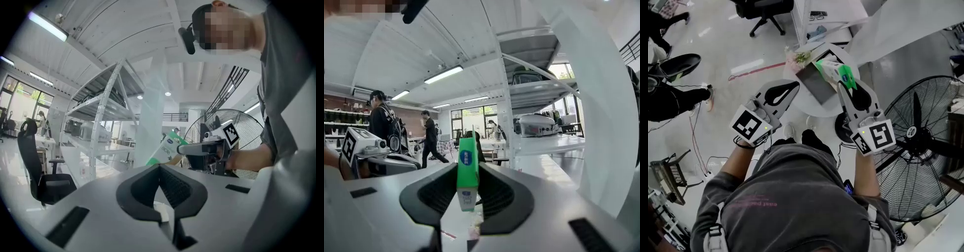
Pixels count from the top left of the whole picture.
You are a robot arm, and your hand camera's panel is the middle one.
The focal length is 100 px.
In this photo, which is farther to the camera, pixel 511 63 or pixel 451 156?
pixel 451 156

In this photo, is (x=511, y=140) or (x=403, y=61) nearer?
(x=511, y=140)

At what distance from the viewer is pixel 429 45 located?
1.401m

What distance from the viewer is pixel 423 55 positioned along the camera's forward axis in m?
1.637

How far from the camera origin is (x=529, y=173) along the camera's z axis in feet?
3.329

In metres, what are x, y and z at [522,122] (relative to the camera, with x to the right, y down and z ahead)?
(0.471, -0.031, 1.073)

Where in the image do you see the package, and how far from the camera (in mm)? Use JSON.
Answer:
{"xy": [467, 167], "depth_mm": 92}

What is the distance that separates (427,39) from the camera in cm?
123.6

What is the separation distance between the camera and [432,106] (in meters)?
4.690

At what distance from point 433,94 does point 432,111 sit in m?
1.022

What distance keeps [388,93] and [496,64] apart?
4739 millimetres

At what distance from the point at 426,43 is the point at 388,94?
12.250ft

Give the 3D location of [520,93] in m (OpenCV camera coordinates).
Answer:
(0.328, -0.275, 0.769)

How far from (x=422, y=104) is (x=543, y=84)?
5.512m

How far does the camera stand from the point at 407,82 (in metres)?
2.595

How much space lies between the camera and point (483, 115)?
486.4 centimetres

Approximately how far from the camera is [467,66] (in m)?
2.174

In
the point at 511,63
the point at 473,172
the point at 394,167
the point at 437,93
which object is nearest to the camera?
the point at 473,172
